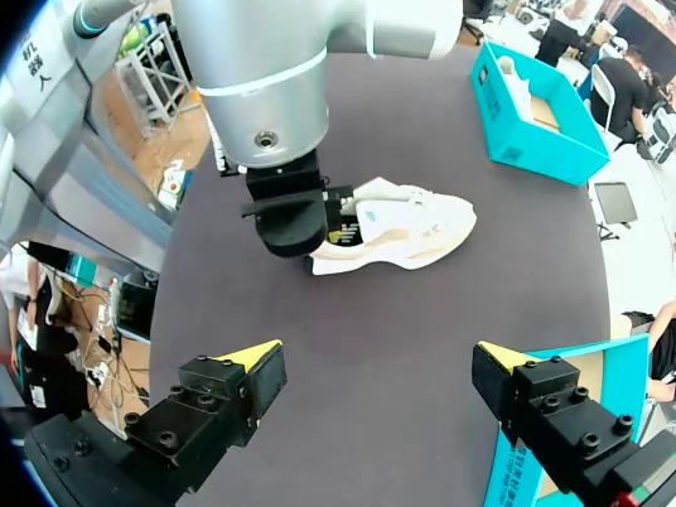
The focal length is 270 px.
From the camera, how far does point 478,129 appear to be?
52.0 centimetres

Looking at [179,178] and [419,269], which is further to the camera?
[179,178]

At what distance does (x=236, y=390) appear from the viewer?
0.07 m

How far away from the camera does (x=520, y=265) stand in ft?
1.35

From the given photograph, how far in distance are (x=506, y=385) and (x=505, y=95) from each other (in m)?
0.58

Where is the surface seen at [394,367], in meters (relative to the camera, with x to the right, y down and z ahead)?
(0.082, 0.177, 0.376)

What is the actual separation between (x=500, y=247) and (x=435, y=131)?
0.955ft

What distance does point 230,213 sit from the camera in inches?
18.50

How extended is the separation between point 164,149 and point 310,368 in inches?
76.00

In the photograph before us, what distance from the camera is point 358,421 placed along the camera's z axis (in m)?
0.35

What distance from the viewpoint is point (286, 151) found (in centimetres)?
18.7

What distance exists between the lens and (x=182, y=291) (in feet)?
1.40

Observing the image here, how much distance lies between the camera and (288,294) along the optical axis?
0.42 meters

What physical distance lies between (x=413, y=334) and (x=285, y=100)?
14.28 inches

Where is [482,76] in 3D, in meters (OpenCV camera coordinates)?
(0.361, -0.476, 0.509)

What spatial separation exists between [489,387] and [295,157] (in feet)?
0.63

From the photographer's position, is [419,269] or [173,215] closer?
[419,269]

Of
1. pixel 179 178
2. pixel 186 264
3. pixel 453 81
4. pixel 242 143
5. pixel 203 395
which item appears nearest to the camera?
pixel 203 395

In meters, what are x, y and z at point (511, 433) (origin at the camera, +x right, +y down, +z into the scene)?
(0.055, 0.062, 0.060)

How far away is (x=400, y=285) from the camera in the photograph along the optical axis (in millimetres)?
416

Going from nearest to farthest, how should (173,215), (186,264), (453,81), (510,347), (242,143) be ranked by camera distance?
(242,143), (510,347), (186,264), (453,81), (173,215)

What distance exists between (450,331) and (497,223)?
22.9cm

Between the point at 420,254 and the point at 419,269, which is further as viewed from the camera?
the point at 419,269
